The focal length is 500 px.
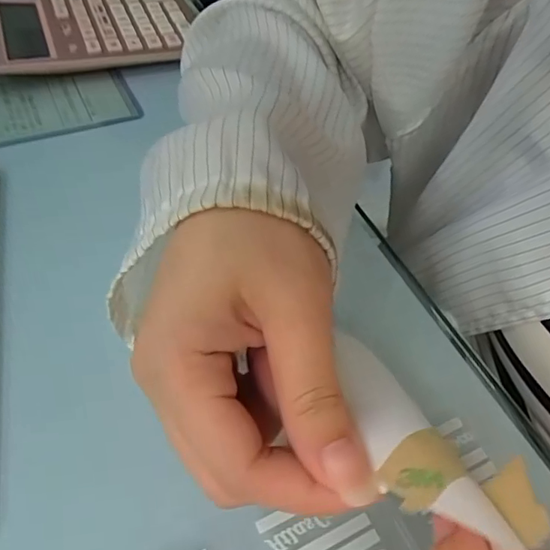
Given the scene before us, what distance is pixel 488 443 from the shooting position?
0.310 m

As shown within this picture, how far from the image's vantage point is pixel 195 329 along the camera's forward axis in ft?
0.470

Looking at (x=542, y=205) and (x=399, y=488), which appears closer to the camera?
(x=399, y=488)

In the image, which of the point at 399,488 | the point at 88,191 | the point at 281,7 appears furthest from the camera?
the point at 88,191

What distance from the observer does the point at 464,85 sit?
0.908ft

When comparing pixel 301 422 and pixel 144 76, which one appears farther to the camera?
pixel 144 76

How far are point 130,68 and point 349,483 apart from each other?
351 mm

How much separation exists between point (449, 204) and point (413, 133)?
0.048m

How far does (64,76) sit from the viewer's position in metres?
0.367

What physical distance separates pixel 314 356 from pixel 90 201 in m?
0.224

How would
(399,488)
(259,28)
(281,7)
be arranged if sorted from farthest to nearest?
(281,7) > (259,28) > (399,488)

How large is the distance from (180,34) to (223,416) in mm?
347

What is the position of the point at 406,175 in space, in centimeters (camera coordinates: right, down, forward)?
(8.8, -6.7, 34.1)

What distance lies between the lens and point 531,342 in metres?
0.251

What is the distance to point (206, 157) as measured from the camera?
166mm

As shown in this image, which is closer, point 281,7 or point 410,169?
point 281,7

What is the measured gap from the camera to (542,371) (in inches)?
9.89

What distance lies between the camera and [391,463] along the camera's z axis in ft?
0.462

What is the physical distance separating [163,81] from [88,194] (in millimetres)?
121

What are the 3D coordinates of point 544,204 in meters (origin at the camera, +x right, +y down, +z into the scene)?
(0.125, -0.033, 0.239)

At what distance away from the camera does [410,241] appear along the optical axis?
1.112ft

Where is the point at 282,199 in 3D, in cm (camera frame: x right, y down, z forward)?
(0.2, -2.3, 15.5)

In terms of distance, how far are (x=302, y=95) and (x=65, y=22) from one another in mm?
262
